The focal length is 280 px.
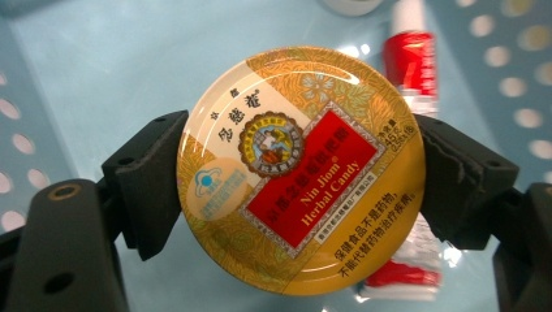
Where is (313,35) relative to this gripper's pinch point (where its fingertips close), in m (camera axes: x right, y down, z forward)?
(0.014, -0.055, 0.031)

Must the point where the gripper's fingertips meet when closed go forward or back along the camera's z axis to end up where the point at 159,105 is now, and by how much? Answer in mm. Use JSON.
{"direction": "forward", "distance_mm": 25}

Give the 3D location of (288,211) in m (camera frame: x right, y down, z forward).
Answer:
(0.003, 0.014, 0.070)

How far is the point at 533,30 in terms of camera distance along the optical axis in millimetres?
106

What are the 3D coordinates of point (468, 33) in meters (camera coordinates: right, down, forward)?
(0.088, -0.057, 0.129)

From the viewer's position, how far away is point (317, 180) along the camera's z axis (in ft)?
0.232

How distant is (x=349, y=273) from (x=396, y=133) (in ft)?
0.123

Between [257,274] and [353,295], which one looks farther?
[353,295]

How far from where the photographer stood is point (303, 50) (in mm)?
71

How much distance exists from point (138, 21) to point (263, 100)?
0.337 ft

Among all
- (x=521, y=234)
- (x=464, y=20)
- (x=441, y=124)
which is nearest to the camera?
(x=521, y=234)

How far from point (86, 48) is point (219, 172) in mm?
111

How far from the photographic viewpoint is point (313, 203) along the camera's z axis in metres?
0.071

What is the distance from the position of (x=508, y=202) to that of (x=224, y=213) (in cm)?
6.6

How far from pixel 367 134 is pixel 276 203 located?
0.029 meters

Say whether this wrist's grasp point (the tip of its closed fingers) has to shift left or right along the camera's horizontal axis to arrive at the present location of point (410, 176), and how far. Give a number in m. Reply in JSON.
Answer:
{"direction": "right", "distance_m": 0.029}

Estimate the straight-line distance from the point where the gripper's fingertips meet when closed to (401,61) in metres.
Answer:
0.063

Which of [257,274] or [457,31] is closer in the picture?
[257,274]

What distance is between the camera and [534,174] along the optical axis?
128 millimetres

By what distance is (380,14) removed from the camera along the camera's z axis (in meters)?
0.141

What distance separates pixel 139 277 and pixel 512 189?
14.0 cm

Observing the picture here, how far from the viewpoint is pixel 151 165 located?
0.067 metres

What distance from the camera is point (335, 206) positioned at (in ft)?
0.232

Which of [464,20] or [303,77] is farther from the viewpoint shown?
[464,20]

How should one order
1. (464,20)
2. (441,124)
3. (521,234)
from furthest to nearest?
(464,20) > (441,124) > (521,234)

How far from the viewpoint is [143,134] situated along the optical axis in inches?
3.11

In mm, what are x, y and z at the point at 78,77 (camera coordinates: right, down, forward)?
(-92, -37, 130)
